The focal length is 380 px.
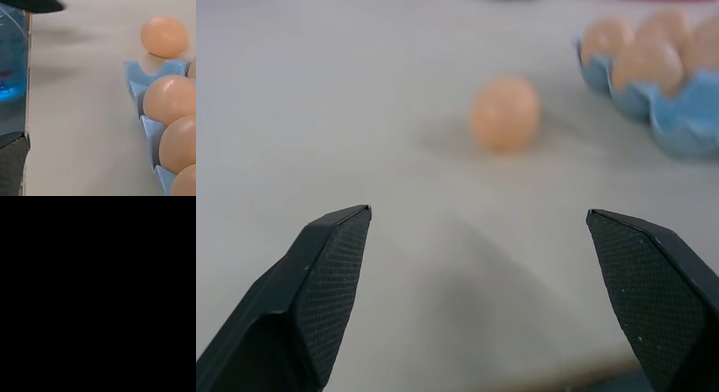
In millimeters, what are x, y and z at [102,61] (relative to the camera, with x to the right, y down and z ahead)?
(5, -36, 379)

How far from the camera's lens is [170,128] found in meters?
0.214

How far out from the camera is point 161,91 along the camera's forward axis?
0.802 feet

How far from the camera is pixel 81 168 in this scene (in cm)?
24.9

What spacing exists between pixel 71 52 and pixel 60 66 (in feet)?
0.106

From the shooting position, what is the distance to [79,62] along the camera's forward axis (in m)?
0.374

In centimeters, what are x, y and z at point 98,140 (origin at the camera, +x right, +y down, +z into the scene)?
(0.1, 3.1, 27.5)

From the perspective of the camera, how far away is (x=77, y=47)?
1.327ft

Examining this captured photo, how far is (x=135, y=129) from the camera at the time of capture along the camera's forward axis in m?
0.289

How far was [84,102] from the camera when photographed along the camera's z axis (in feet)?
1.032

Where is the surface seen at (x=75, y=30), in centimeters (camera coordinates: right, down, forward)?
(-2.5, -7.7, 44.3)

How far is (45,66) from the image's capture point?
1.190 feet

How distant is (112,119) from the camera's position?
0.978 feet
